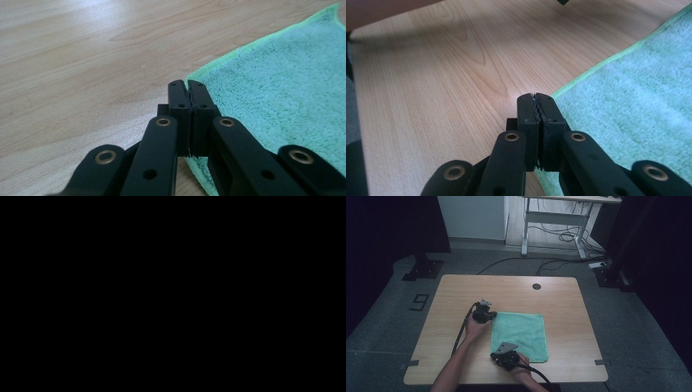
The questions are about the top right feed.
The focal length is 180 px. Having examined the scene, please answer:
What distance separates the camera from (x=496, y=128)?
12.0 centimetres

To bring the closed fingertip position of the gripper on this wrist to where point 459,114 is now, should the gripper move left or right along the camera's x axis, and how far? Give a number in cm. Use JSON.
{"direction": "left", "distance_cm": 5.1}

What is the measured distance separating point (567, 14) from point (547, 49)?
0.193ft

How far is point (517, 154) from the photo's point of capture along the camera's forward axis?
0.061 meters

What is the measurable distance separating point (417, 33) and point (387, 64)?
0.146 feet

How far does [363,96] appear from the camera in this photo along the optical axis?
0.140 m

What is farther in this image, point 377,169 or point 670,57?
point 670,57

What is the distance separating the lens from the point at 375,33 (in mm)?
184

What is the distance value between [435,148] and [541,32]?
13.8 centimetres

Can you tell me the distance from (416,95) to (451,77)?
0.030m

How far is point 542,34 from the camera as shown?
0.566 ft

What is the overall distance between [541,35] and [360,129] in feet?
0.545

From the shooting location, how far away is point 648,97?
0.422ft

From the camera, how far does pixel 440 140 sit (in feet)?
0.384

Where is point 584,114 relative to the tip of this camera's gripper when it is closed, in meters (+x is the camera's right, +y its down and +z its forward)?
(0.037, 0.005, 0.011)

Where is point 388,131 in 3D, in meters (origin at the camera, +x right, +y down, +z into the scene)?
(-0.090, 0.023, 0.122)

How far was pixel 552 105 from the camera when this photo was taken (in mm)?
89

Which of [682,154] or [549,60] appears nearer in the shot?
[682,154]

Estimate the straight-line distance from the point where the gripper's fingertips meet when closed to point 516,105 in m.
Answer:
0.020

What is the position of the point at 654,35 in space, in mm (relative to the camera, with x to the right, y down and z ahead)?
(128, -59, 166)

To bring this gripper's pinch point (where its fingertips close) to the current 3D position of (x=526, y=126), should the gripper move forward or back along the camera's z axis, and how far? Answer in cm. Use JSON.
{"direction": "back", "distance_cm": 3.7}

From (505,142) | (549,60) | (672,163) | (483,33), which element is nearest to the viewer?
(505,142)

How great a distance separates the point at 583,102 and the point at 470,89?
86 mm

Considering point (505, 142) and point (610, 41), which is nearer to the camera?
point (505, 142)

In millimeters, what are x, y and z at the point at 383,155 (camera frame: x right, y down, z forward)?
(-86, 37, 113)

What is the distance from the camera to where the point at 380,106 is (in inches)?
5.26

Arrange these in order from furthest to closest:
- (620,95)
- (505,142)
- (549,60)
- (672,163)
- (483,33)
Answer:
(483,33) > (549,60) > (620,95) > (672,163) > (505,142)
